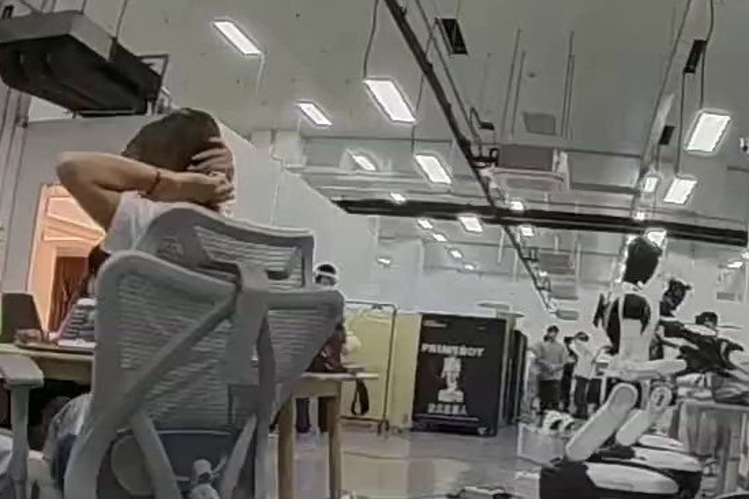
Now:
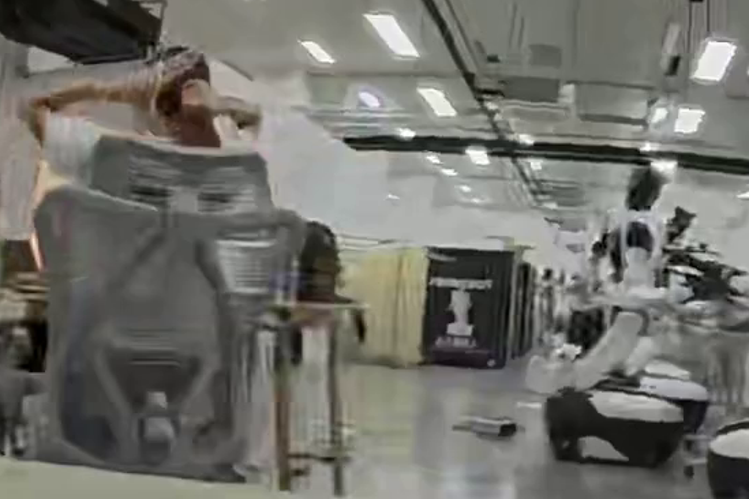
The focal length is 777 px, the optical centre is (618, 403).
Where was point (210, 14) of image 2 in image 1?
[210, 72]
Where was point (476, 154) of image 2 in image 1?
[469, 221]
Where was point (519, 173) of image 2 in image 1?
[510, 240]
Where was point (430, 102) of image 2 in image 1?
[425, 168]
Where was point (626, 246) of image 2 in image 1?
[623, 318]
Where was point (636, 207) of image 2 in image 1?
[632, 280]
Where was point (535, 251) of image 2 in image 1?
[525, 319]
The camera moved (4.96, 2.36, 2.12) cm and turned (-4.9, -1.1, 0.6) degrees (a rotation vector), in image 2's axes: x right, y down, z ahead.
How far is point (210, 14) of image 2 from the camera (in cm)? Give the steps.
Match in image 1: (210, 72)
Lens distortion: too large to triangulate
Estimated depth ~ 660.6 cm
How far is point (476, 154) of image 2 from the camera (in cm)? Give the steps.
Match in image 1: (469, 221)
Lens distortion: too large to triangulate
Estimated depth ~ 794.5 cm
